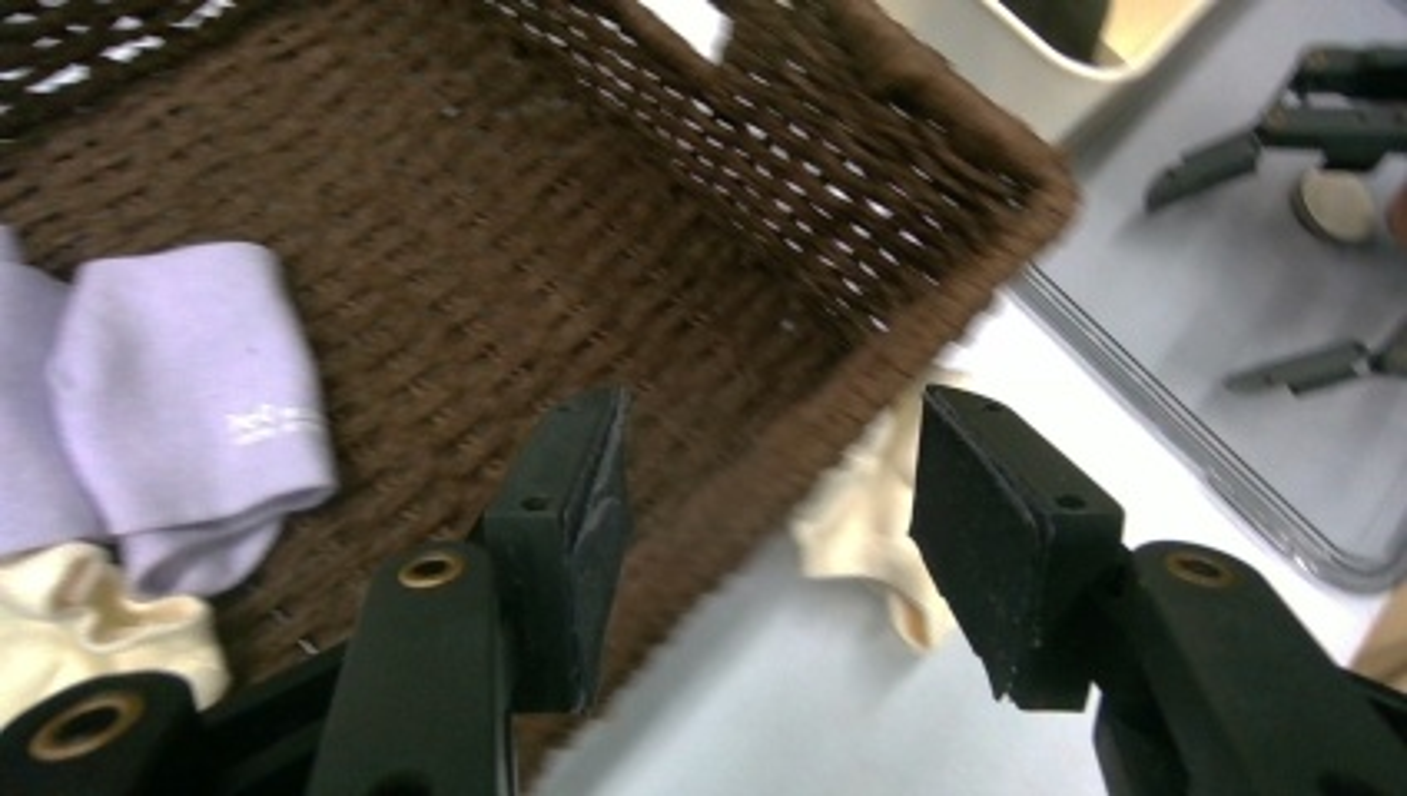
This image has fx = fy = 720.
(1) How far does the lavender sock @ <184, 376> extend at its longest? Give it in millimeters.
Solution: Estimated 98 mm.
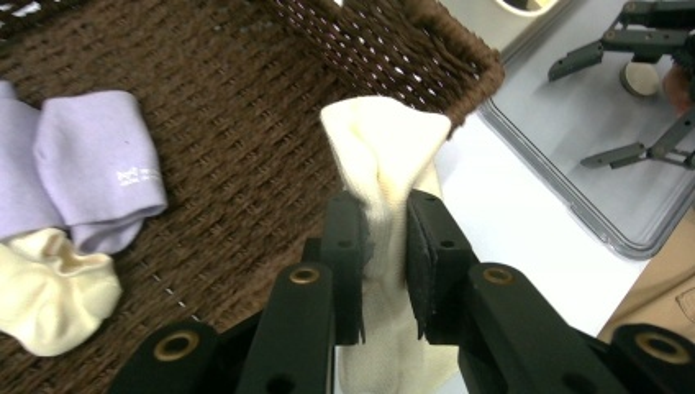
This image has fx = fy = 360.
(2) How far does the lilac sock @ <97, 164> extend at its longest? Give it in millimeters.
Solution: Estimated 97 mm.
